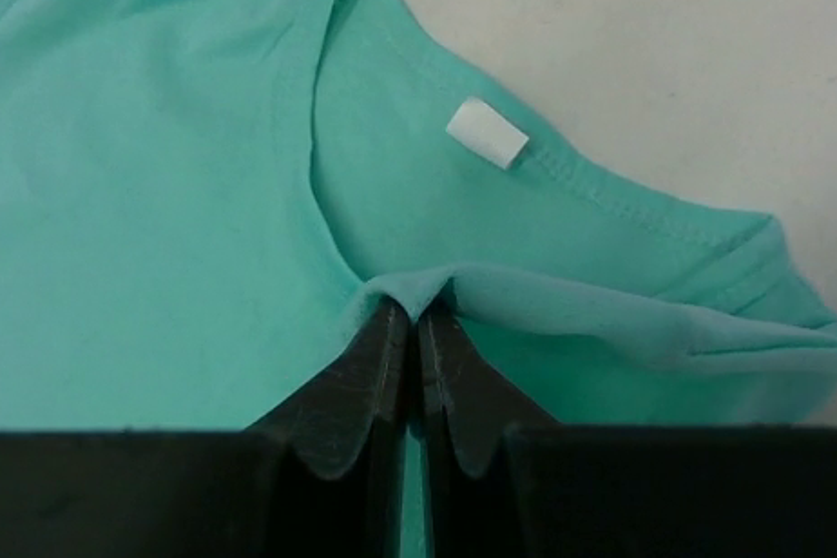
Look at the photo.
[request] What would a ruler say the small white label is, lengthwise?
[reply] 2.7 cm.
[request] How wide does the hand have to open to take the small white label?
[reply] 1.4 cm.
